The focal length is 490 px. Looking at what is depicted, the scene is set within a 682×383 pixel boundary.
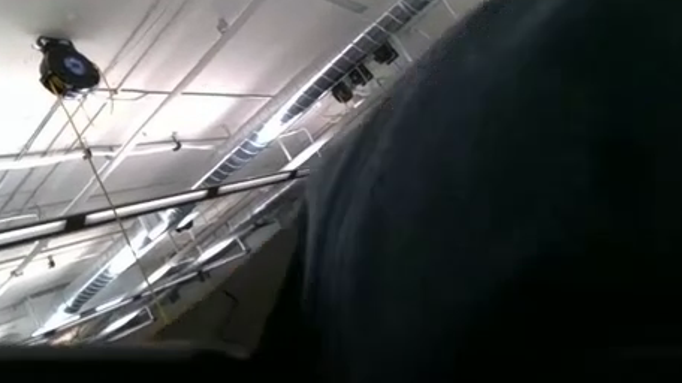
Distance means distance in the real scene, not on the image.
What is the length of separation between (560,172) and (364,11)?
15.048 ft

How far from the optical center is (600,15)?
66 millimetres

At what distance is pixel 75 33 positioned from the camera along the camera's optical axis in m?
2.620

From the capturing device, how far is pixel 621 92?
0.064m

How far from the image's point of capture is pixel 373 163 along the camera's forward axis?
0.256 feet

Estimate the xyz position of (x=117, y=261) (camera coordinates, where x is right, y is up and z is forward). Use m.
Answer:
(-2.428, -0.758, 5.100)

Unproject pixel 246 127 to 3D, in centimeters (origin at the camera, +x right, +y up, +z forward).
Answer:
(-99.2, 66.1, 495.3)

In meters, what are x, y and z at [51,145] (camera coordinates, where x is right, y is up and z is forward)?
(-2.108, 0.329, 3.338)

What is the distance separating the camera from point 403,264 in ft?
0.223

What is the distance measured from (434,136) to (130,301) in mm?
5874

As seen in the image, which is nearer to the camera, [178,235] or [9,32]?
[9,32]

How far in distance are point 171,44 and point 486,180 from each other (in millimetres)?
3531

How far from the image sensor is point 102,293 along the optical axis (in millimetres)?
5134

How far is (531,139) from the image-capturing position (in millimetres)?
65

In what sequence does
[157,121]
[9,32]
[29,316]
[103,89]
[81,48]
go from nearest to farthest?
[9,32] < [81,48] < [103,89] < [157,121] < [29,316]

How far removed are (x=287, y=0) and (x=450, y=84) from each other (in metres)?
3.822

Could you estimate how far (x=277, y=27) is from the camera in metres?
3.829

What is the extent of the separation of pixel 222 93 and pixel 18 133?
1.664 m

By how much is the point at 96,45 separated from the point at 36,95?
494 millimetres

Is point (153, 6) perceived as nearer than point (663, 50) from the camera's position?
No

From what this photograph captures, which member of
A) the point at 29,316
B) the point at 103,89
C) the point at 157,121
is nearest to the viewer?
the point at 103,89

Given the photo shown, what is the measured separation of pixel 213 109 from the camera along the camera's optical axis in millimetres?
4327
